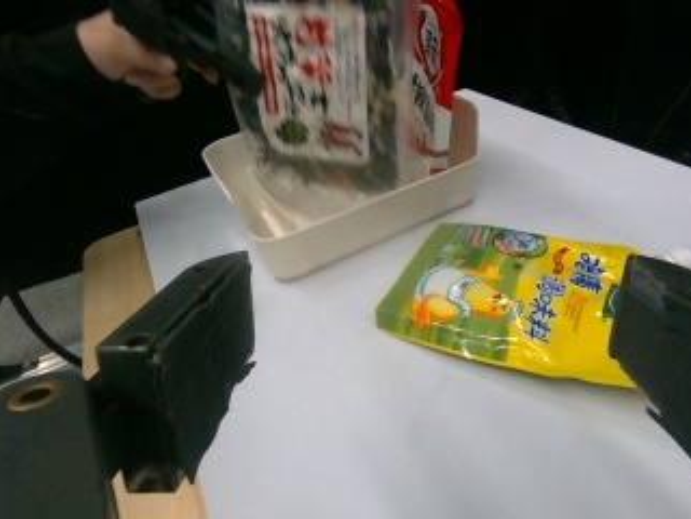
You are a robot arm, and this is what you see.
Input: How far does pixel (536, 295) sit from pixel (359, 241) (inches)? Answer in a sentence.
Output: It comes to 6.4 inches.
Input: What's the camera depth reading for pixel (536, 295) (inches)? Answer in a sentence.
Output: That's 12.2 inches.
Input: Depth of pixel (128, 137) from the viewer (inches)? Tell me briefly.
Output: 50.5 inches from the camera.
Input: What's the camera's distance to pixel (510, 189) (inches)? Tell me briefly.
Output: About 18.2 inches.
